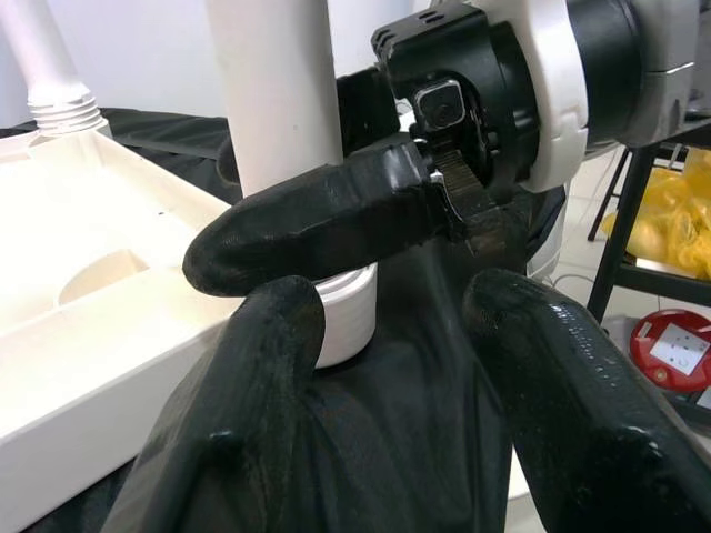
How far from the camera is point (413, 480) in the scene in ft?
0.482

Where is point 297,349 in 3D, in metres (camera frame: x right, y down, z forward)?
(-0.011, 0.014, 0.080)

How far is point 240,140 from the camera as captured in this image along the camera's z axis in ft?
0.464

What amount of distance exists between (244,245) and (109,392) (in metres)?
0.077

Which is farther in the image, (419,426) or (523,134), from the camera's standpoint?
(419,426)

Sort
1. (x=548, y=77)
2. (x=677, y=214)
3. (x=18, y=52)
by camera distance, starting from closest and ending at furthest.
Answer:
(x=548, y=77), (x=18, y=52), (x=677, y=214)

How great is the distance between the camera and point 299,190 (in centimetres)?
10.8

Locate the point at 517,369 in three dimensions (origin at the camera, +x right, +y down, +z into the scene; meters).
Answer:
(0.026, 0.016, 0.073)

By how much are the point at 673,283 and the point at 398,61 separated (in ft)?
2.947

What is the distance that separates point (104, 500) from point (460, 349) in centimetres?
14.1

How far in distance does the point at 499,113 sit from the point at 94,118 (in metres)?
0.462

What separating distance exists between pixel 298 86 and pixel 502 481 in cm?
13.8

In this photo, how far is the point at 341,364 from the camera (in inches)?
7.72

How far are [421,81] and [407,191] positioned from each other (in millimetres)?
28

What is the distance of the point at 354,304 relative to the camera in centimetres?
18.8

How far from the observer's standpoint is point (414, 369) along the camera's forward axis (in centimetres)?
19.1

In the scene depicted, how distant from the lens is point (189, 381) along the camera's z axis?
0.065m

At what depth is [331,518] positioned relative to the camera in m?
0.139

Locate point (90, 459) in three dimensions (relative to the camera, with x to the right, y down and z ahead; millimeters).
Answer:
(-86, 61, 147)

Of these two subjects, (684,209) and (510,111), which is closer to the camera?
(510,111)

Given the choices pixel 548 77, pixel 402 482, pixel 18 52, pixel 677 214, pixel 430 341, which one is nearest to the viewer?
pixel 548 77

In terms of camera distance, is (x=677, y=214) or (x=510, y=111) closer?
(x=510, y=111)

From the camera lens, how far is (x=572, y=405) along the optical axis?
0.060 meters
